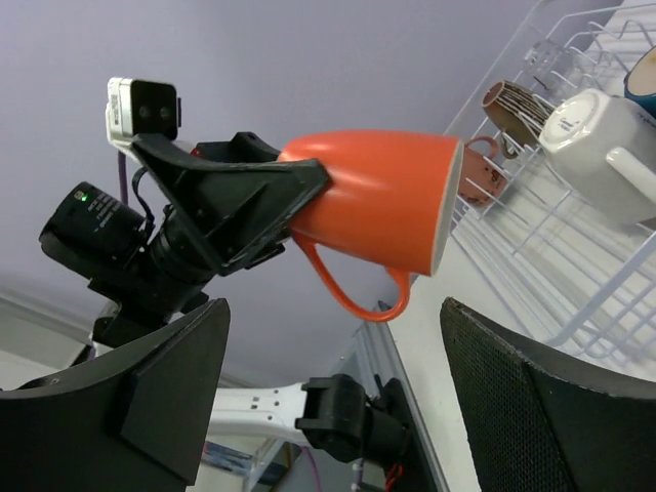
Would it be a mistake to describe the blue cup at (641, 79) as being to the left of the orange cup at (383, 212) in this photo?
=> Yes.
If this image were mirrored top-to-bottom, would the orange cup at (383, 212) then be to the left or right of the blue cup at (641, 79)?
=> Left.
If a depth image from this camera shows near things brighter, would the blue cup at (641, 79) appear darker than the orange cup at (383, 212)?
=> Yes.
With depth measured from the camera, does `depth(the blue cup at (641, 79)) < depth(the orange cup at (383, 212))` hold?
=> No.
